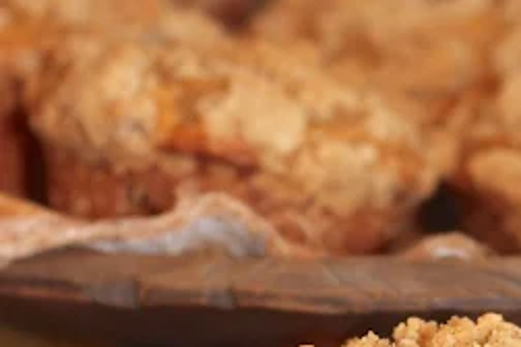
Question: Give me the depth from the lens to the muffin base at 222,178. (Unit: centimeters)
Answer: around 44.7 cm

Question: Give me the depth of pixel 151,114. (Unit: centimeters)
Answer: around 44.0 cm

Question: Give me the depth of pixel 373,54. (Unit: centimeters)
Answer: around 53.4 cm

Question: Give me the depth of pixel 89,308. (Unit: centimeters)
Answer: around 41.0 cm

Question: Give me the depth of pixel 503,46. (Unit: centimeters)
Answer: around 53.0 cm

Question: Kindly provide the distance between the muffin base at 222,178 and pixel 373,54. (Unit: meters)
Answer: around 0.096 m

